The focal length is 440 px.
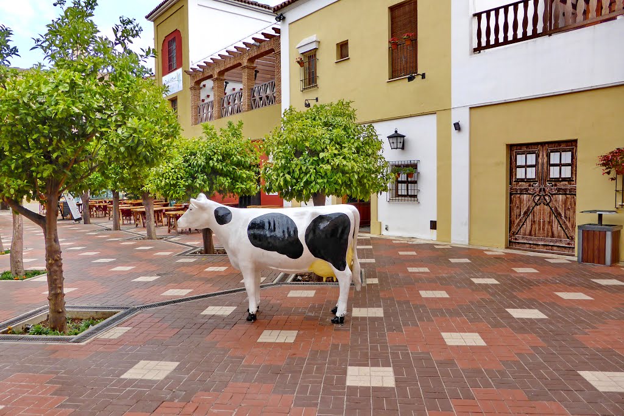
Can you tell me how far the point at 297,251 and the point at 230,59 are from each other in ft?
52.5

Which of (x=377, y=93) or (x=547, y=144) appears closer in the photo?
(x=547, y=144)

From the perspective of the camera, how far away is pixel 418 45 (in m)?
12.2

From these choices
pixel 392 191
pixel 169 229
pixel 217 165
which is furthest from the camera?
pixel 169 229

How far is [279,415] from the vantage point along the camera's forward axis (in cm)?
334

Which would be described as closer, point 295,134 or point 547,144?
point 295,134

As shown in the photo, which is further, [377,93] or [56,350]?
[377,93]

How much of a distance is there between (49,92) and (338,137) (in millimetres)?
4630

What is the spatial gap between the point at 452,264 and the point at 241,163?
5.18 meters

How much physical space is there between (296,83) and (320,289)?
10551 mm

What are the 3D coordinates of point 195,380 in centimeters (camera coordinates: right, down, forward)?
(-106, 157, 395)

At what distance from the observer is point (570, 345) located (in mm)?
4605

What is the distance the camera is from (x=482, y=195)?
11.0 meters

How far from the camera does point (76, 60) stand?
5.32 m

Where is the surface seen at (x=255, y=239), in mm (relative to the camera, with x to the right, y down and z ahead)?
(-704, 388, 5438)

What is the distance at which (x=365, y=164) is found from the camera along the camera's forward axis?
25.6 ft

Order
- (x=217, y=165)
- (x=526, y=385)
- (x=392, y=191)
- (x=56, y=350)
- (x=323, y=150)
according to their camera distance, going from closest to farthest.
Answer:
(x=526, y=385)
(x=56, y=350)
(x=323, y=150)
(x=217, y=165)
(x=392, y=191)

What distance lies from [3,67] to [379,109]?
992 centimetres

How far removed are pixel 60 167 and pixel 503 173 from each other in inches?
371

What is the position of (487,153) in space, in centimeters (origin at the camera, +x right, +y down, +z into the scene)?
(441, -138, 1091)

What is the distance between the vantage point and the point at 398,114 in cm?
1274

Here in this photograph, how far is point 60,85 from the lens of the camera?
15.5 ft

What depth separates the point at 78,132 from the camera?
5.20m
